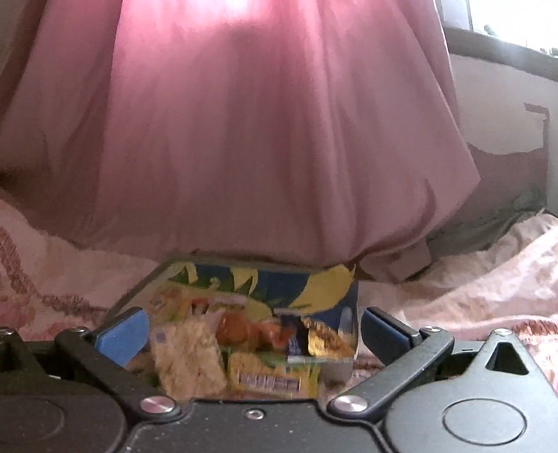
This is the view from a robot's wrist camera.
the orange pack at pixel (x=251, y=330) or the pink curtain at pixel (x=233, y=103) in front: orange pack
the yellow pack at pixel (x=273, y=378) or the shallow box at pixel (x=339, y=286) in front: yellow pack
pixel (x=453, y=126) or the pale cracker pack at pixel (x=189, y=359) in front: pale cracker pack at pixel (x=189, y=359)
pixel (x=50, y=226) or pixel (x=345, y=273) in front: pixel (x=345, y=273)
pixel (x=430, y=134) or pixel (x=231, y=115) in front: pixel (x=430, y=134)
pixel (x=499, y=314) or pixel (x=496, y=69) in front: pixel (x=499, y=314)
